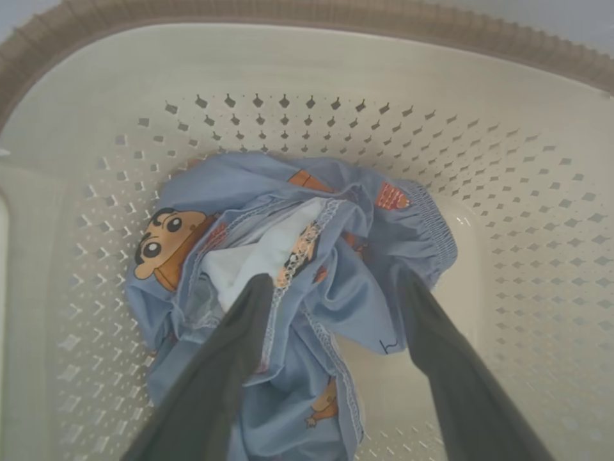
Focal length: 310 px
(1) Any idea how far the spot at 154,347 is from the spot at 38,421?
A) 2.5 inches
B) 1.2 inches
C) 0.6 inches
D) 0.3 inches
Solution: A
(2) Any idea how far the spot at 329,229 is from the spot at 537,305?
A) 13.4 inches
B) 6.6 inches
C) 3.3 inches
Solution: B
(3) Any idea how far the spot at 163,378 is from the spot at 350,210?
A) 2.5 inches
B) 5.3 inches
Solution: B
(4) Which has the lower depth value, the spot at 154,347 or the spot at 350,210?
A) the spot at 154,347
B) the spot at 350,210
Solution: B
